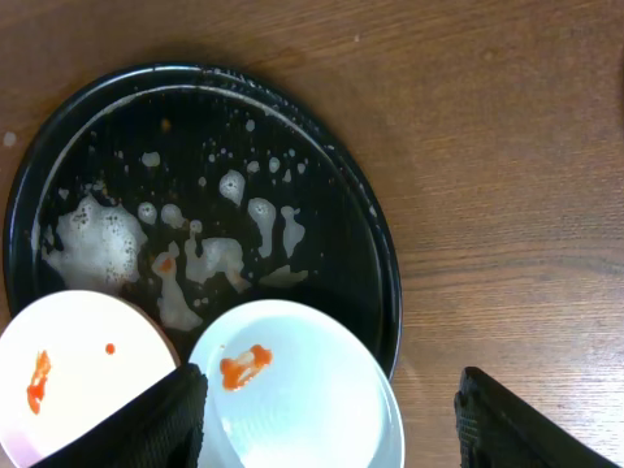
> In three-dimensional space, how far apart are the point at (507, 300) and the point at (189, 258)?
250 millimetres or so.
> What's the distance to the point at (507, 300) from the camera position?
Approximately 288 millimetres.
> Nearer to camera: the point at (147, 350), or the point at (289, 144)?
The point at (289, 144) is in front.
> Depth comparison between the point at (567, 65) and the point at (189, 258): which is farther?
That's the point at (189, 258).
